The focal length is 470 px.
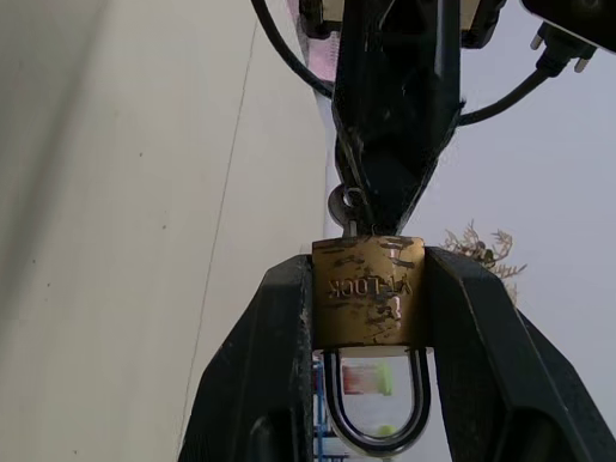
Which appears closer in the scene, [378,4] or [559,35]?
[378,4]

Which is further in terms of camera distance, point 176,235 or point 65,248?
point 176,235

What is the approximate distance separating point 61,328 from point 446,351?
0.634 ft

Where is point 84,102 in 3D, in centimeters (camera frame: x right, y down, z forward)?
(-11.4, -6.6, 24.1)

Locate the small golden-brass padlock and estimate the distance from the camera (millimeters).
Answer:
(370, 292), 91 millimeters

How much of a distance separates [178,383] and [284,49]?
0.222 meters

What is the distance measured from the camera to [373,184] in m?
0.102

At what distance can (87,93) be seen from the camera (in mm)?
244

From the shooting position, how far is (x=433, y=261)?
0.091 m

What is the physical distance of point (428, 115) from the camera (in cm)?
9.6

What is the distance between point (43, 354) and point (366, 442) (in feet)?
0.555

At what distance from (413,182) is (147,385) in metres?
0.236

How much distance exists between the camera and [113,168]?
260 mm

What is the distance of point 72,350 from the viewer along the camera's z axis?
22.1 cm

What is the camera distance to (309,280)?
90mm

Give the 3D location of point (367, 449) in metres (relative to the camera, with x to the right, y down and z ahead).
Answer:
(0.012, 0.042, 0.091)

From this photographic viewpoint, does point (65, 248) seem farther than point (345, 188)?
Yes

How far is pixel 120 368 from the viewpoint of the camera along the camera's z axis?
25.5 cm
